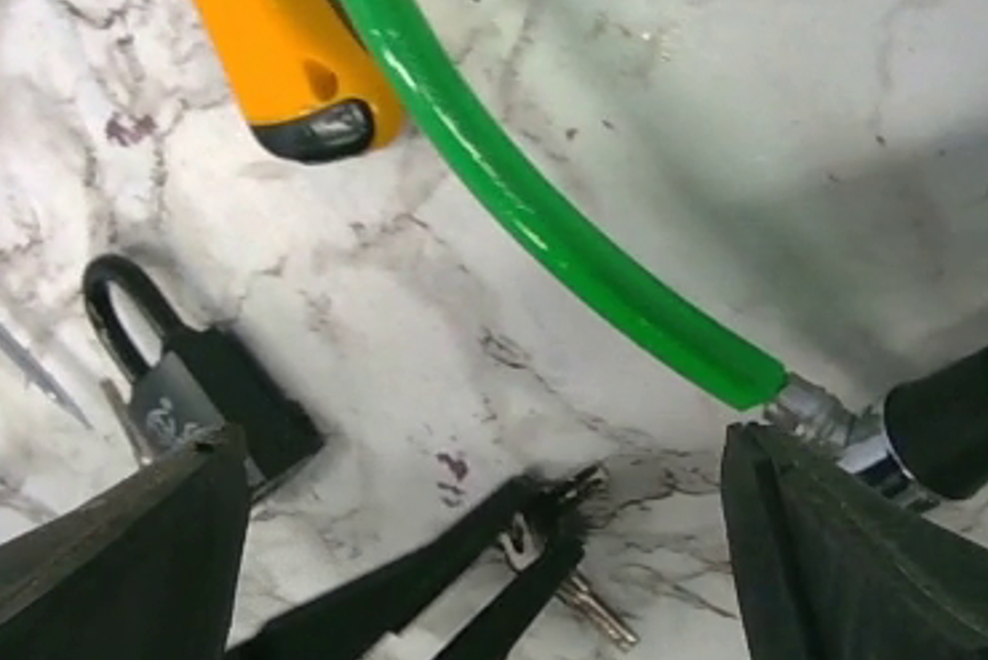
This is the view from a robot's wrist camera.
If I flick the black padlock sideways toward whichever left-or-right border of the image is farthest, does it go left or right?
Right
Moving sideways at a steady speed, the black padlock would exit the picture slowest by heading which way, right or left?
Right
